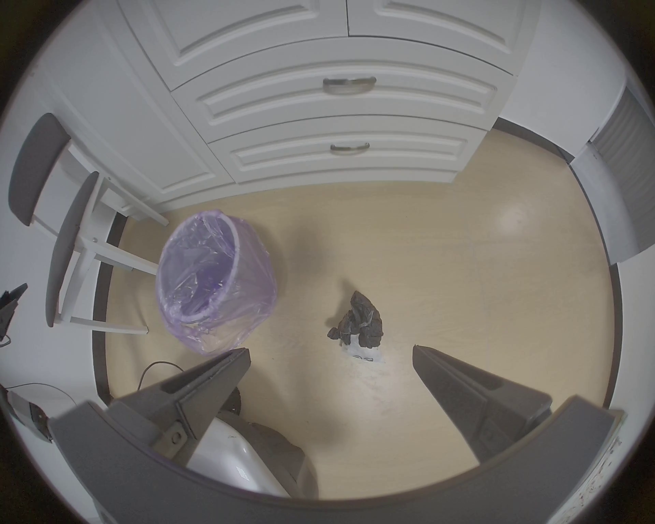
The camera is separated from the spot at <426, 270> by 48.4 cm.
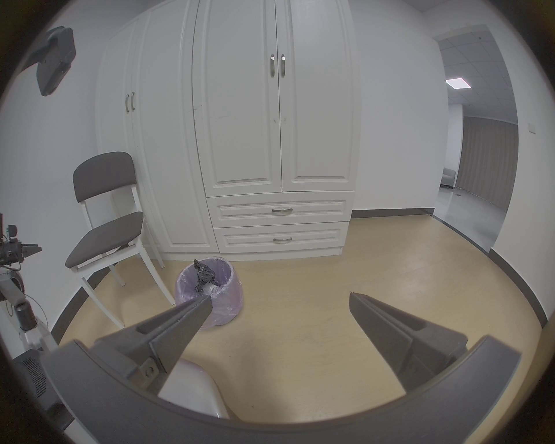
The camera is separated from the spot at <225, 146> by 63.1 cm.
